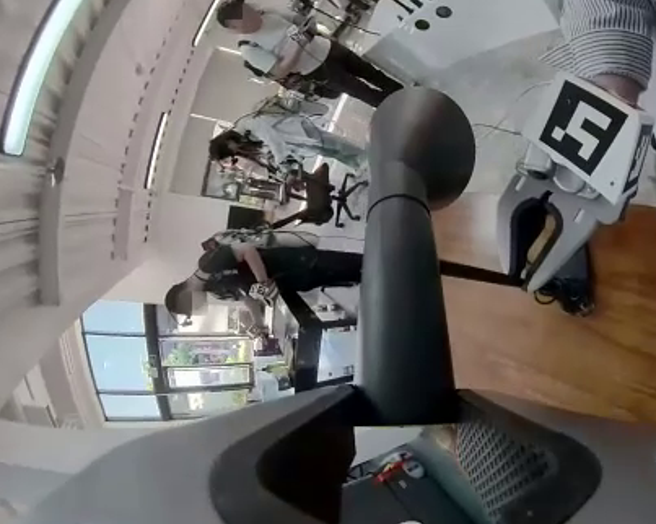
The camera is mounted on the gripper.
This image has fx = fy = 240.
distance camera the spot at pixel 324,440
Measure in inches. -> 3.2 inches
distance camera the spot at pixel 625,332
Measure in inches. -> 8.2 inches
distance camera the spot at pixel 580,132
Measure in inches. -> 3.9 inches
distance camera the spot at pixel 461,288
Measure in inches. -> 22.7 inches
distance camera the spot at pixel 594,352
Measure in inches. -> 10.1 inches
